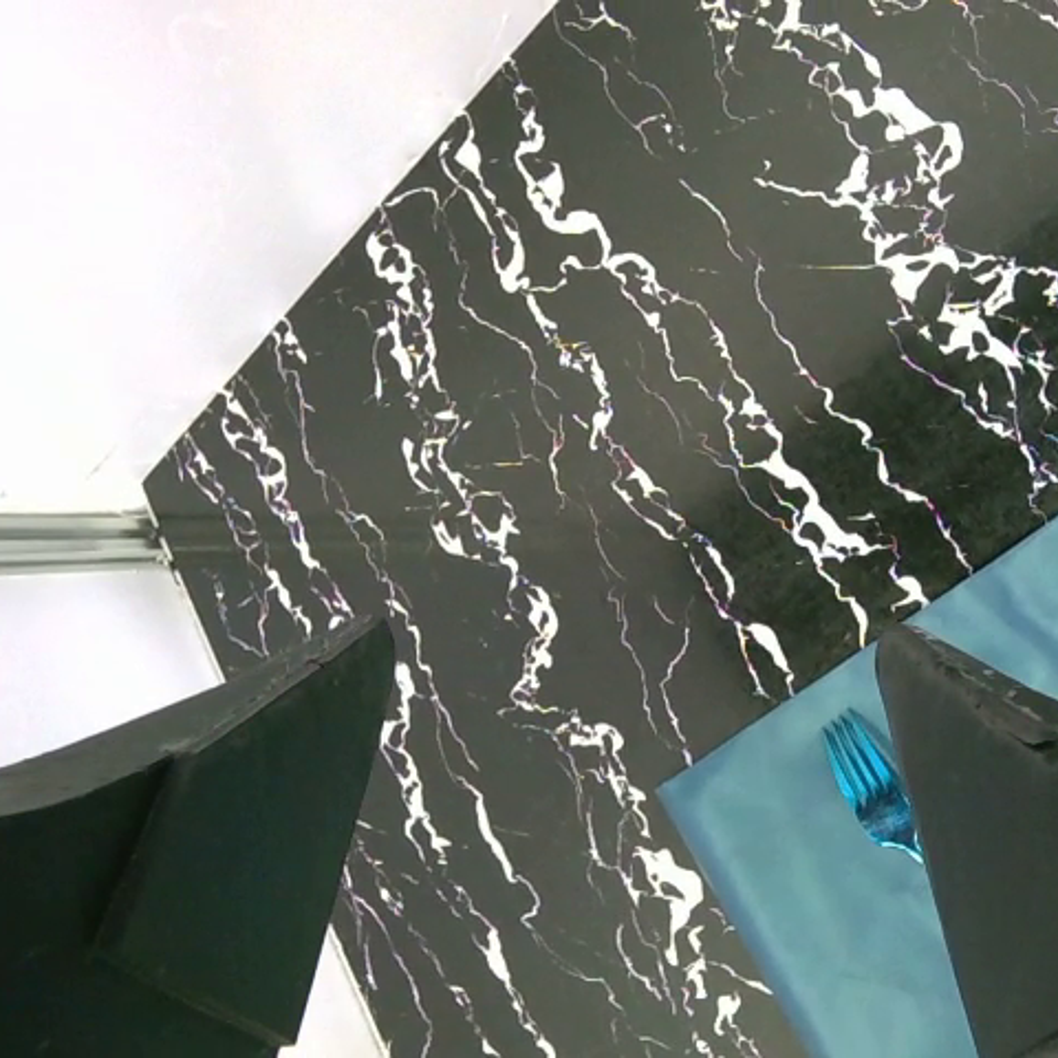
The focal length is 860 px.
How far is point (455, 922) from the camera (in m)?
0.487
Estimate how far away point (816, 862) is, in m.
0.387
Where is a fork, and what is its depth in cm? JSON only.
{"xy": [869, 783], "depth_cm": 37.2}
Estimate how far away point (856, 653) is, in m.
0.378
